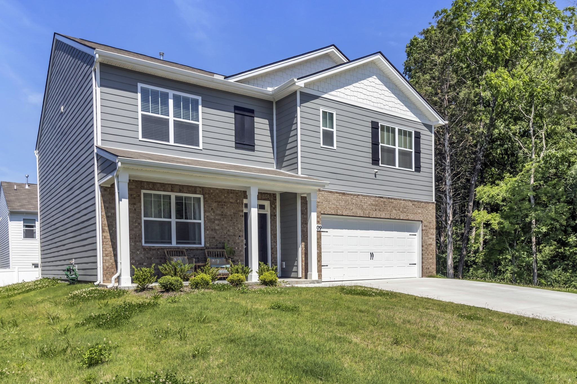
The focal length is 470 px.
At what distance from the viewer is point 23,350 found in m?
5.90

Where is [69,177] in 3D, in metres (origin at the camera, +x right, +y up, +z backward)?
(-6.73, 0.46, -14.32)

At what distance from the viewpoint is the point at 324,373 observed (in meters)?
4.96

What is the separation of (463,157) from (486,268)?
5779 mm

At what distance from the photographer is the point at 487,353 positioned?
6078 millimetres

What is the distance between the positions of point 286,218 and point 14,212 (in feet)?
68.3

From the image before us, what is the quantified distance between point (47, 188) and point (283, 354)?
15.4m

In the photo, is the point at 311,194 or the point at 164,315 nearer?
the point at 164,315

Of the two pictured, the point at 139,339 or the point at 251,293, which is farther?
the point at 251,293

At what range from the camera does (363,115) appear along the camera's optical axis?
15.6 m

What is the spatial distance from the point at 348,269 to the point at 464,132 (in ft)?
40.1

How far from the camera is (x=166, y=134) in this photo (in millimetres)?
12664

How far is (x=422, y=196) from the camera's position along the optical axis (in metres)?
17.3

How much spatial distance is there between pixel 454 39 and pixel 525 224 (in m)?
9.59

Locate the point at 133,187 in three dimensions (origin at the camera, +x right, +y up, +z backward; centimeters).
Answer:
(-400, 11, -1204)

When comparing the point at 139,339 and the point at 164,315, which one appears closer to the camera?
the point at 139,339

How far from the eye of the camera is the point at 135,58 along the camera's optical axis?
12734mm

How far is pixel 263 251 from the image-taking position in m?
14.4

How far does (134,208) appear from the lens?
39.2 ft

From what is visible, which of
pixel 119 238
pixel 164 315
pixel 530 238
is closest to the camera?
pixel 164 315

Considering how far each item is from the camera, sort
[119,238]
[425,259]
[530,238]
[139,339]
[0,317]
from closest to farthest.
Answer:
1. [139,339]
2. [0,317]
3. [119,238]
4. [425,259]
5. [530,238]

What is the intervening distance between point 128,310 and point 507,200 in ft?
61.6

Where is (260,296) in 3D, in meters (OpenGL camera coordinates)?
(-0.55, -2.05, -9.18)
